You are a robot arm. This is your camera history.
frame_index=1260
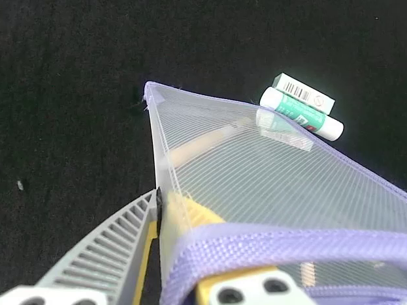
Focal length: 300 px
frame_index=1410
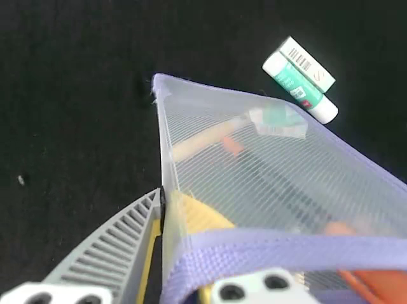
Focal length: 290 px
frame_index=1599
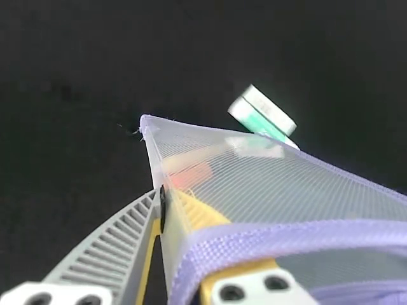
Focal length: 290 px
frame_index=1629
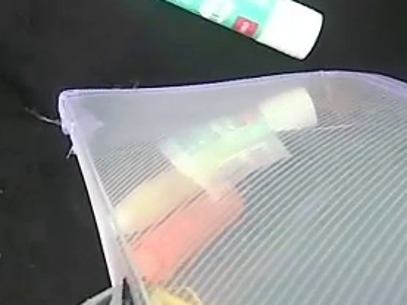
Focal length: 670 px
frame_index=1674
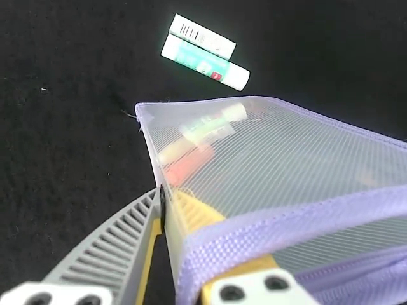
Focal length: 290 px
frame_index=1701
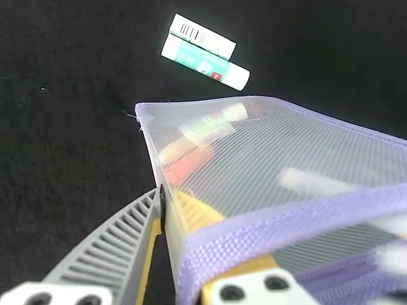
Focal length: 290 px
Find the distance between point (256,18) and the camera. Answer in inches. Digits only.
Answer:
11.2
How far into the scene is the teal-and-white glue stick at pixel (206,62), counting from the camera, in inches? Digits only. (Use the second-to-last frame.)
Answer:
11.3
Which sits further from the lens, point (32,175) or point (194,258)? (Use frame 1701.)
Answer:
point (32,175)
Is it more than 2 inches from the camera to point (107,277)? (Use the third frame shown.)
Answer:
Yes
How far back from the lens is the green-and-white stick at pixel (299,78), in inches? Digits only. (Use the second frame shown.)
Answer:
11.2
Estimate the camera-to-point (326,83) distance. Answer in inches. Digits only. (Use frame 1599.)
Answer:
12.3
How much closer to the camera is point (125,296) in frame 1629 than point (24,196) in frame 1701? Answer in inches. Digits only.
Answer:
5.1
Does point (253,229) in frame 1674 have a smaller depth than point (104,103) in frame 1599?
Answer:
Yes
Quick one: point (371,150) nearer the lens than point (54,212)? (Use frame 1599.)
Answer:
No
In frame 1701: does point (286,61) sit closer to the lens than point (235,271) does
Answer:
No
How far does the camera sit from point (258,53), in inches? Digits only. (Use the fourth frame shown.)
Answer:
11.5
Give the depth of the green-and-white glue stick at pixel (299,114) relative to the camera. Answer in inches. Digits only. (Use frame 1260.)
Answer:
11.6
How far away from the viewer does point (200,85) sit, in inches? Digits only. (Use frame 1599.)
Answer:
11.4
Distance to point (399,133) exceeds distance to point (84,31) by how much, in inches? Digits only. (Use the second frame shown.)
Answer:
1.8
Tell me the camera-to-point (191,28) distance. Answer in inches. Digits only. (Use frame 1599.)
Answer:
11.3
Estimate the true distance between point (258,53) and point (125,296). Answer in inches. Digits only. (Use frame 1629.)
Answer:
7.0
